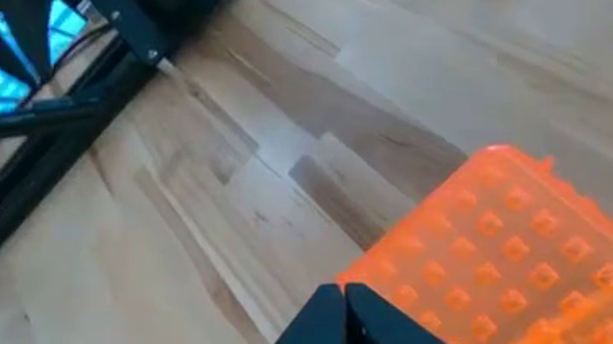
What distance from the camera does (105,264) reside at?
1.469 feet

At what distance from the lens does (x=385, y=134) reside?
0.366 metres

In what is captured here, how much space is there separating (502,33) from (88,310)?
383mm

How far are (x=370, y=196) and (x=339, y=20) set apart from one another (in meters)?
0.165

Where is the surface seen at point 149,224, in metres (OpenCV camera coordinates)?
(-0.133, 0.045, 0.443)

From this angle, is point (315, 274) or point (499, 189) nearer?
point (499, 189)

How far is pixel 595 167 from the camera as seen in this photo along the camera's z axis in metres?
0.290

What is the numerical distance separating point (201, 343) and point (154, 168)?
0.577ft

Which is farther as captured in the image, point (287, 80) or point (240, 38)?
point (240, 38)

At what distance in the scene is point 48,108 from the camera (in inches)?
19.48

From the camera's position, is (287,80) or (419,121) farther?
(287,80)

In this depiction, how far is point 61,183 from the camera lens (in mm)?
533

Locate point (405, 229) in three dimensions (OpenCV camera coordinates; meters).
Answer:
(0.048, 0.028, 0.259)

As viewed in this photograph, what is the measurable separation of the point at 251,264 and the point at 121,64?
271 millimetres

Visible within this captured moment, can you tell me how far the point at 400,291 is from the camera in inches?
9.75

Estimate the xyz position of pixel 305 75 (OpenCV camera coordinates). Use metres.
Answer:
(-0.001, -0.076, 0.430)

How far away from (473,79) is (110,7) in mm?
408

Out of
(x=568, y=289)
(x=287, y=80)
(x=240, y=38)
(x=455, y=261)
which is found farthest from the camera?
(x=240, y=38)

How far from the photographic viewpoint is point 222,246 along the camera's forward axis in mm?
393

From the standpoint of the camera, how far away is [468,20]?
0.376 m

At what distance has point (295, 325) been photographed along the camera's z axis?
82mm

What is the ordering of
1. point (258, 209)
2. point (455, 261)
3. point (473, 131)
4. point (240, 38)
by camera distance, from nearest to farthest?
point (455, 261) < point (473, 131) < point (258, 209) < point (240, 38)

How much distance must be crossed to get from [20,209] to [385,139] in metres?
0.389
